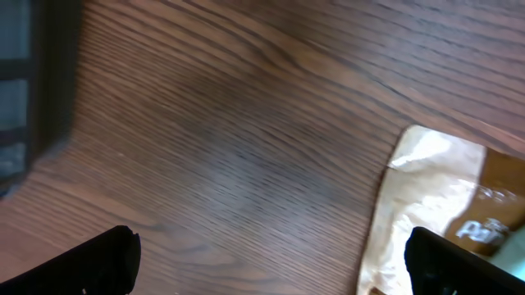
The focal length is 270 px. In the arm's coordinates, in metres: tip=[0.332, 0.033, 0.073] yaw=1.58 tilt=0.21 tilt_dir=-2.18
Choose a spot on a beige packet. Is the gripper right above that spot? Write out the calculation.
Beige packet: at (453, 189)
Where the gripper would land: (284, 160)
Error right in the picture: about 0.097 m
Error up in the picture: about -0.007 m
Picture right, in the arm's axes = (cos(yaw), sin(yaw)) = (cos(1.58), sin(1.58)) = (-0.009, 1.000)
Picture up, in the arm's axes = (-sin(yaw), cos(yaw)) = (-1.000, -0.009)
Move = error right * picture right + error up * picture up = 0.097 * (-0.009, 1.000) + (-0.007) * (-1.000, -0.009) = (0.006, 0.097) m
Target = tip + move = (0.332, 0.033) + (0.006, 0.097) = (0.338, 0.130) m
Length of the move = sqrt(0.006^2 + 0.097^2) = 0.097 m
Lined up (within 0.02 m)? 0.097 >= 0.02, so no
